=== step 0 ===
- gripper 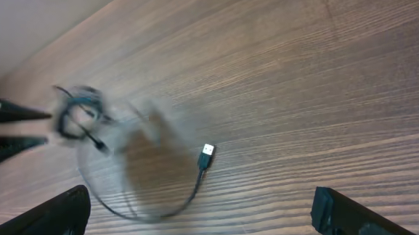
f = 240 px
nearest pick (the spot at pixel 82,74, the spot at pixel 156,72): The spot at pixel 156,72.
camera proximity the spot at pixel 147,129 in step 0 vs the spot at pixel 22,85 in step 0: The spot at pixel 147,129 in step 0.
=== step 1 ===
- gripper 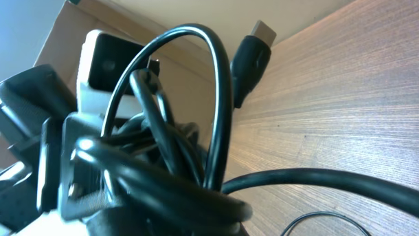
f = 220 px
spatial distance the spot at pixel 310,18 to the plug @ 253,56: 511 mm.
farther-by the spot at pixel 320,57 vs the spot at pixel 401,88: 179 mm.
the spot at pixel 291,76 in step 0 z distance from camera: 300 mm.
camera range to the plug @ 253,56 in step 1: 123 mm.
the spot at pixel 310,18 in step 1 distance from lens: 537 mm.
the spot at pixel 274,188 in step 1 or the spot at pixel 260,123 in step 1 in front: The spot at pixel 274,188 in step 1.
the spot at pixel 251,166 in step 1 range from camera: 513 mm.
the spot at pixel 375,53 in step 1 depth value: 329 mm.
